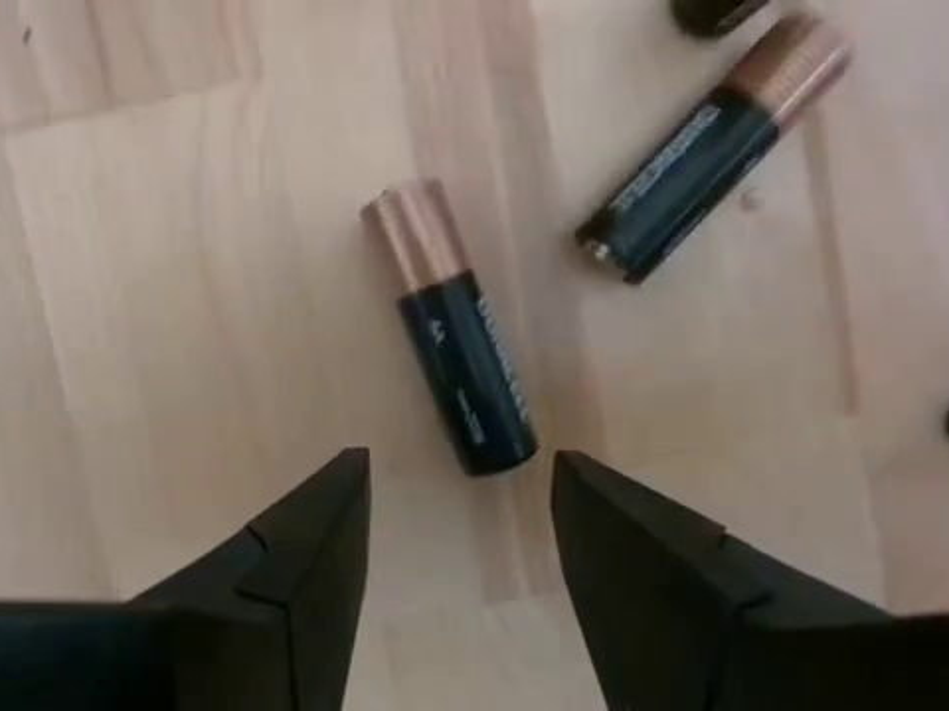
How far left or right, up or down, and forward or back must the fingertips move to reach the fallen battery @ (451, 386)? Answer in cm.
0.3 centimetres to the left; 1.5 centimetres up; 0.0 centimetres back
